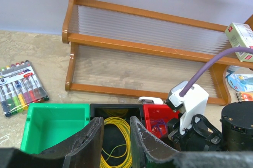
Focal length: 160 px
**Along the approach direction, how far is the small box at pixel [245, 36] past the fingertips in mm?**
Roughly 303 mm

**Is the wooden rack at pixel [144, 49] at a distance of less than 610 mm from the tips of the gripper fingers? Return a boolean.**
True

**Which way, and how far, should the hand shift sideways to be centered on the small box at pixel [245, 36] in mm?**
314 mm right

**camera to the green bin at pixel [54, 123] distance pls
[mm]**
Roughly 393 mm

